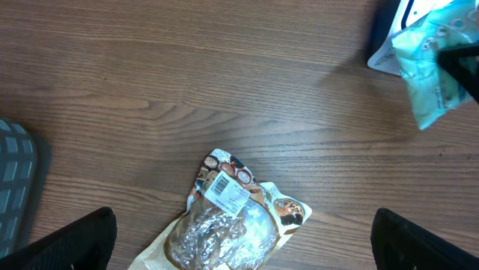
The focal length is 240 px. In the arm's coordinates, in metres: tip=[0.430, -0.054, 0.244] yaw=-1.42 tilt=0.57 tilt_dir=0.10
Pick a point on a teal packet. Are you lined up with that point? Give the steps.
Teal packet: at (444, 29)
Going straight down, the gripper lands at: (234, 181)
Error right in the picture ≈ 0.197 m
Error up in the picture ≈ 0.152 m
Picture right, in the arm's axes = (cos(yaw), sin(yaw)) = (cos(-1.42), sin(-1.42)) = (0.150, -0.989)
Picture up, in the arm's axes = (-sin(yaw), cos(yaw)) = (0.989, 0.150)
Move = error right * picture right + error up * picture up = 0.197 * (0.150, -0.989) + 0.152 * (0.989, 0.150) = (0.180, -0.172) m
Goal = tip + move = (0.430, -0.054) + (0.180, -0.172) = (0.610, -0.226) m
Length of the move = sqrt(0.180^2 + (-0.172)^2) = 0.249 m
Lined up (within 0.02 m)? 0.249 >= 0.02, so no
